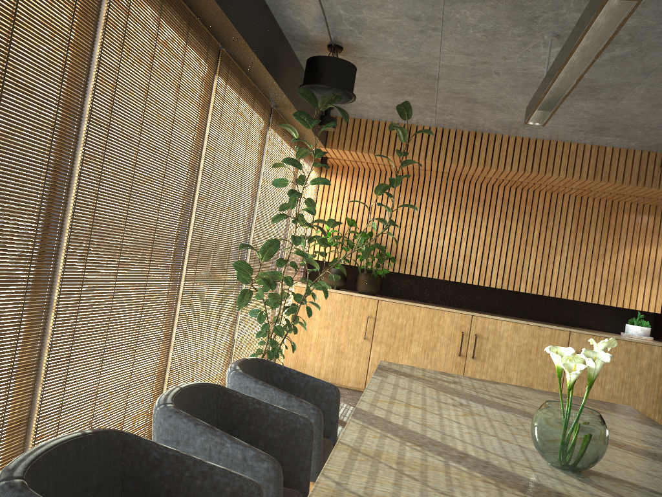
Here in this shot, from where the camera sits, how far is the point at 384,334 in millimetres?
7624

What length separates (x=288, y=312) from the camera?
21.3ft

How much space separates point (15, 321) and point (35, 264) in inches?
10.5

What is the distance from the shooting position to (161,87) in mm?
3492

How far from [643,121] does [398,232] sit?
3.48 meters

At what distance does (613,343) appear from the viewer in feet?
7.99

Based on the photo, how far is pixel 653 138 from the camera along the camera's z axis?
6.23 metres

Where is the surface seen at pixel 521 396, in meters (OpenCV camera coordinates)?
(1.26, 0.98, 3.81)

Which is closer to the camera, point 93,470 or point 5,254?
point 93,470

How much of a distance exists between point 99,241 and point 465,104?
4.28m

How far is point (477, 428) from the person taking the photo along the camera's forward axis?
108 inches

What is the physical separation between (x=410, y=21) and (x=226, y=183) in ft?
6.35

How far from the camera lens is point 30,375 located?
2.68 metres

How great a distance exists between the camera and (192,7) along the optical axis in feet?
11.9

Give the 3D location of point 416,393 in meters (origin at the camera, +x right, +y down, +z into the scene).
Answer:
(0.50, 0.85, 3.37)

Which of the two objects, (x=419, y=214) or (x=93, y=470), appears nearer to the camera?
(x=93, y=470)

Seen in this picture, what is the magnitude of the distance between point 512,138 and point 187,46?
4.51 meters

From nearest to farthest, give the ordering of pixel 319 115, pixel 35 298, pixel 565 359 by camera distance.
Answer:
1. pixel 565 359
2. pixel 35 298
3. pixel 319 115

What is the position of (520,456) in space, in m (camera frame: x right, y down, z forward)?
(0.79, 0.86, 2.38)

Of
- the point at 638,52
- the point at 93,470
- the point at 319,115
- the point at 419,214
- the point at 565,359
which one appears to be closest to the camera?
the point at 93,470

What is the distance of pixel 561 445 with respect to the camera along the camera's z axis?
2.22m

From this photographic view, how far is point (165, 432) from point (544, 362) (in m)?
6.07
